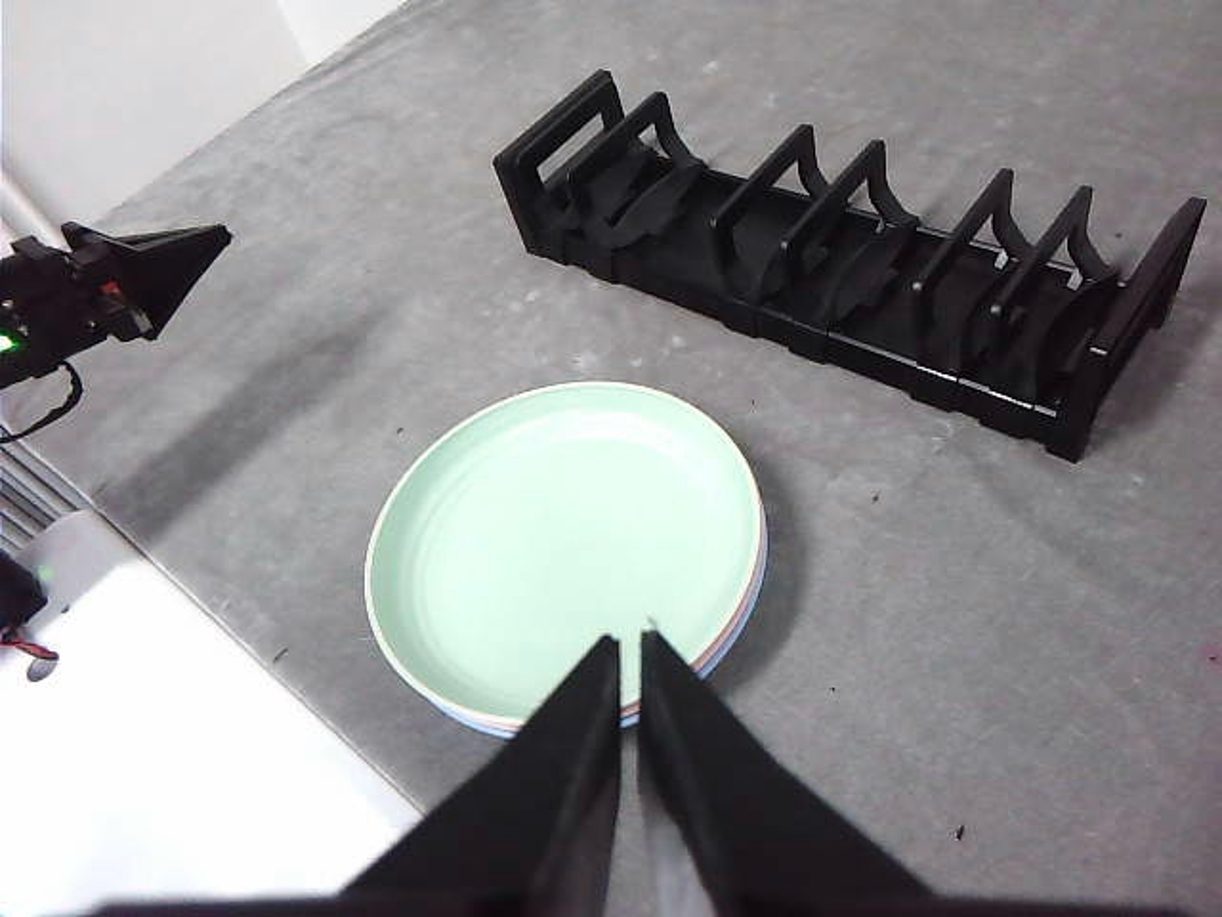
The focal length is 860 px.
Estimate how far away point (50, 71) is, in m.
1.30
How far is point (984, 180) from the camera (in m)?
0.58
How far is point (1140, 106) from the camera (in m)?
0.59
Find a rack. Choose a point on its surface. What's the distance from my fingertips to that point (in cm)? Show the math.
Where the fingertips would meet: at (633, 662), depth ≈ 12.3 cm
Rack: at (841, 251), depth ≈ 53.3 cm
Forward = object depth - fingertip depth = 53.3 - 12.3 = 41.0 cm
Right of the fingertips ≈ 13.2 cm
Down from the fingertips ≈ -15.6 cm
Straight-line distance = √(forward² + right² + down²) = √(41.0² + 13.2² + (-15.6)²) = 45.8 cm
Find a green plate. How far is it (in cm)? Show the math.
Position in the image: (568, 545)
Edge pixels: (364, 579), (767, 536)
Apparent size = √((767 - 364)² + (579 - 536)²) = 405 px
Physical size ≈ 20.4 cm
Depth = focal length · physical size / apparent size = 860 · 20.4 / 405 = 43.3 cm
